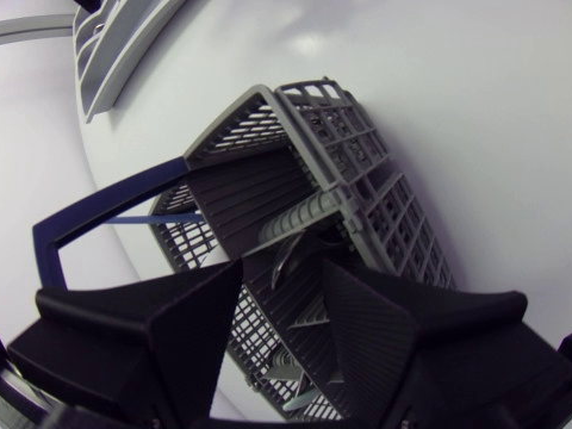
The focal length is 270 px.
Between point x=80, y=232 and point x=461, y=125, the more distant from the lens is point x=461, y=125.
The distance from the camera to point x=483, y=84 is 13 cm.
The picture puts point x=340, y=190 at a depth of 10 cm.
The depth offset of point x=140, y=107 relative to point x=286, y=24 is 16 cm.
